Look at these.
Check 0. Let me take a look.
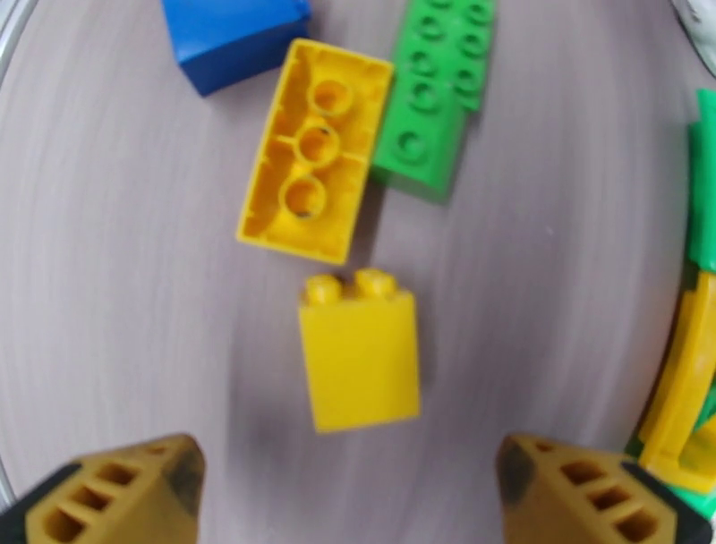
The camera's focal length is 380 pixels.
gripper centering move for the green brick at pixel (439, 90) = Right 1 inch; up 3 inches
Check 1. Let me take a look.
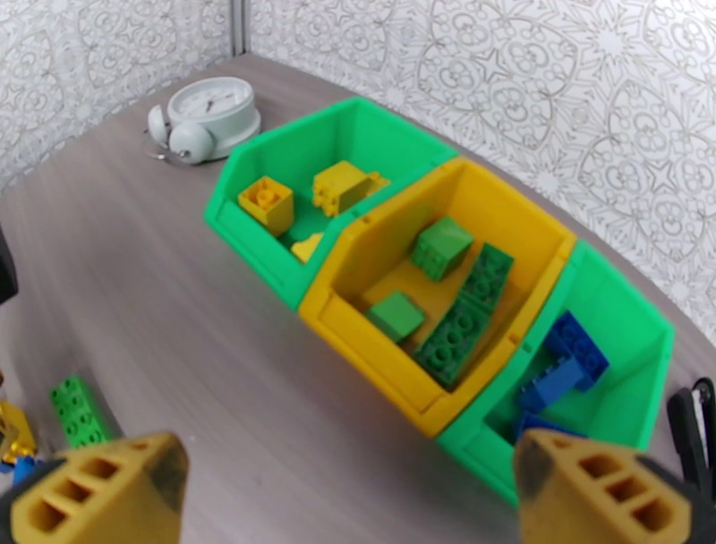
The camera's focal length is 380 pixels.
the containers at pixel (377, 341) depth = 9 inches
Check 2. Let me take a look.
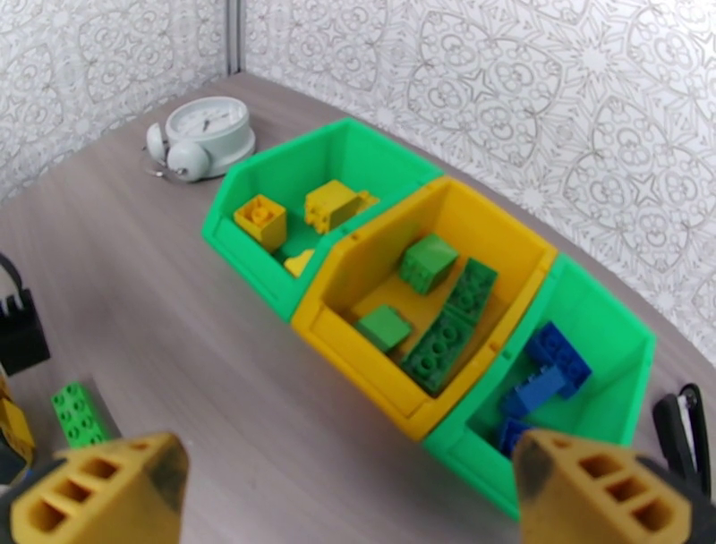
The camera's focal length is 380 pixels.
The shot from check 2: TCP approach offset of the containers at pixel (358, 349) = 5 inches
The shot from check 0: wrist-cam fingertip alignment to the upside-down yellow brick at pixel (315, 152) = Left 1 inch; up 3 inches
